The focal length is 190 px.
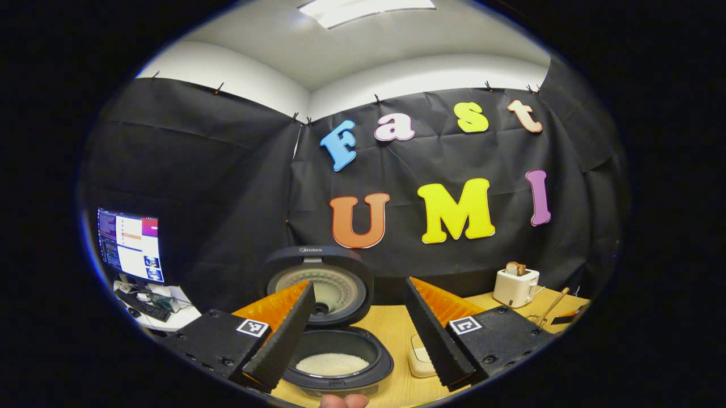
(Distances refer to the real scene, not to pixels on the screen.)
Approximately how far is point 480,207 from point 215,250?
1211 mm

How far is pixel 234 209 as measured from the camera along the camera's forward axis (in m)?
0.741

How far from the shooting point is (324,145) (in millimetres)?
1031

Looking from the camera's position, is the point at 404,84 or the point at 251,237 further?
the point at 404,84

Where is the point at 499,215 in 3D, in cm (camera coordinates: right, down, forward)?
(56.1, 4.1, 58.0)

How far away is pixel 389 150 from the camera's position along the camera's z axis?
2.800 ft

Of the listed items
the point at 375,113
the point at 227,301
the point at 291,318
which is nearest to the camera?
the point at 291,318

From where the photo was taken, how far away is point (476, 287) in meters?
0.589

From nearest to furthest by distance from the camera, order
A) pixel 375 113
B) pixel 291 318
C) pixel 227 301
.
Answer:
pixel 291 318 < pixel 227 301 < pixel 375 113

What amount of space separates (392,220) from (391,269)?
9.78 inches

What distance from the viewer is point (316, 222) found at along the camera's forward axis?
925 millimetres

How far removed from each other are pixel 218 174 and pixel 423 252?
1042 millimetres

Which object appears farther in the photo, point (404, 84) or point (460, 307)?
point (404, 84)

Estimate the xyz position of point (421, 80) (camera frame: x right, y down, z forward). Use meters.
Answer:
(0.480, -1.150, 1.050)

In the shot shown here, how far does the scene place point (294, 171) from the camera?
1.033 metres

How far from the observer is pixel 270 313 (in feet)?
0.269

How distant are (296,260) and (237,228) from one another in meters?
0.715

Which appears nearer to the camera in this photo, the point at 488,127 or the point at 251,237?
the point at 488,127

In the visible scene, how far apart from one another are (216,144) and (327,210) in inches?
28.66

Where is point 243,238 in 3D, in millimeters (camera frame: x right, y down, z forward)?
(-600, 184, 754)

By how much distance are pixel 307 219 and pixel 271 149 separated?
528 mm

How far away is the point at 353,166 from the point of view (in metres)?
0.928

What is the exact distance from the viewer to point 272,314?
0.082 m
